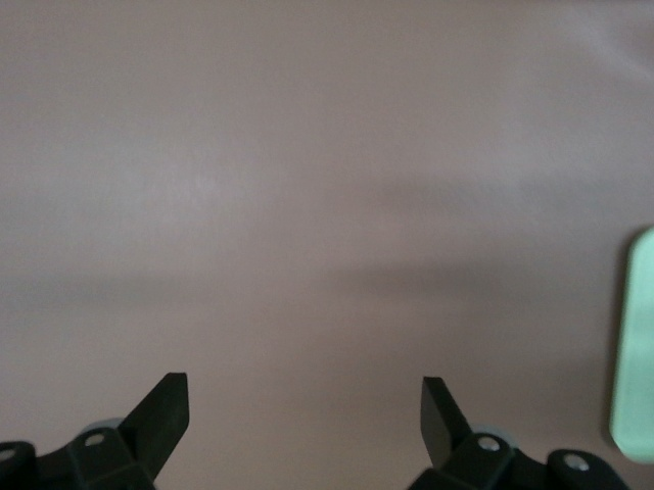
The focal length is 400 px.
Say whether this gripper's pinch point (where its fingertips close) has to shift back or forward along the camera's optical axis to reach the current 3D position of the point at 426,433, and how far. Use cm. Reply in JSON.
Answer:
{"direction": "back", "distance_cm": 2.2}

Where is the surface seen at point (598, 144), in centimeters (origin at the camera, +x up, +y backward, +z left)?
(10.9, -40.8, -27.9)

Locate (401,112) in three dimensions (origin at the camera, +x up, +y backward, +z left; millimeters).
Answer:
(138, -400, -72)

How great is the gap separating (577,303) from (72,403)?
22.35 inches

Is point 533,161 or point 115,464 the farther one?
point 533,161

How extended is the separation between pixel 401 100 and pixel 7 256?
439mm

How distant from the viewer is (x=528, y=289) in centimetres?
42.7

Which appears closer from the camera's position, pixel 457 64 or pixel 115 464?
pixel 115 464

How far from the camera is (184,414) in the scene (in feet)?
0.492

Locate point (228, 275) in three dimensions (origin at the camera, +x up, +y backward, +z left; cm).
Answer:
(-2.7, -41.8, 10.8)

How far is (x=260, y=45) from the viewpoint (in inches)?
15.31

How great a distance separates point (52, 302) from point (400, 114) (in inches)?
16.35

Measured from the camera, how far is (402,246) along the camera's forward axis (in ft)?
1.372

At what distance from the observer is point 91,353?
42.7 cm

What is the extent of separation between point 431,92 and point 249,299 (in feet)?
0.934

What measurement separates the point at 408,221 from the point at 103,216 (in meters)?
0.317

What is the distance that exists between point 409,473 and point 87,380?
375 millimetres

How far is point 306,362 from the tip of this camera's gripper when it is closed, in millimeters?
276

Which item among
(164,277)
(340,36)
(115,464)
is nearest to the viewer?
(115,464)

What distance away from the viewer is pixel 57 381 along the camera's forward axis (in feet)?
1.413

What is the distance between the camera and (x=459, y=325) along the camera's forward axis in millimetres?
430

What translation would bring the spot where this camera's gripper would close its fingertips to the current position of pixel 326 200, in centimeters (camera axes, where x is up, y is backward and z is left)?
(11.3, -24.6, -0.6)

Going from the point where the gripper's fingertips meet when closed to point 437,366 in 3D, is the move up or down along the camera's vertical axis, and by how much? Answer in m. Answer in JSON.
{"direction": "down", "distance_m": 0.068}

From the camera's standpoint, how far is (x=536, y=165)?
0.410 m

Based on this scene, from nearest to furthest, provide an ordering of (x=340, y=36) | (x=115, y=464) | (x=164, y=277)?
(x=115, y=464)
(x=340, y=36)
(x=164, y=277)

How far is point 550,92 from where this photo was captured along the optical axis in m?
0.400
